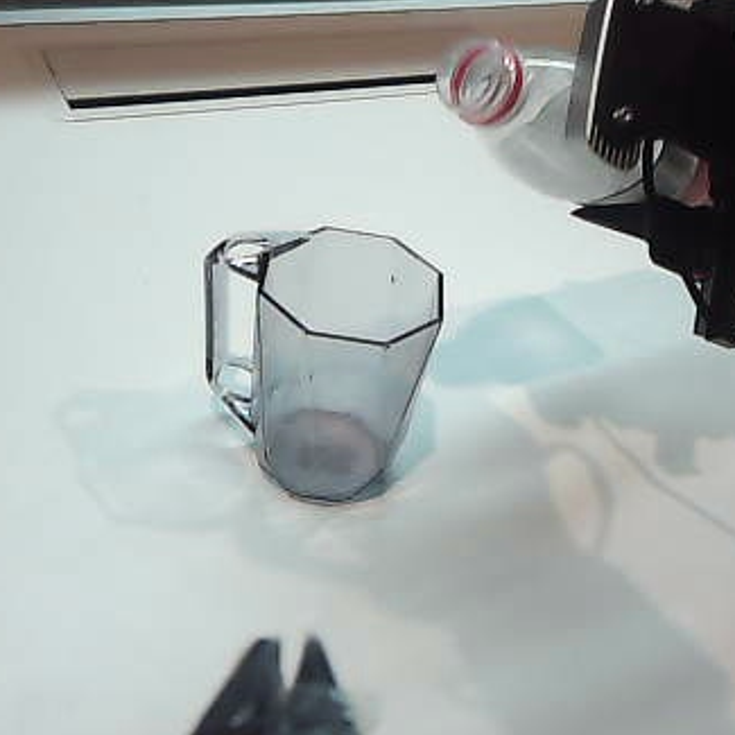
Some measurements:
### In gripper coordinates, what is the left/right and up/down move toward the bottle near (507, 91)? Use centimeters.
right by 5.4 / down by 5.7

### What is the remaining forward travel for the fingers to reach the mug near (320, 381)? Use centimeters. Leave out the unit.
28.3

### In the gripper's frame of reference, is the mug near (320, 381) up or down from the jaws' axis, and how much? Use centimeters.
down by 16.6

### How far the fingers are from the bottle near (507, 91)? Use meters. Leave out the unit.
0.338

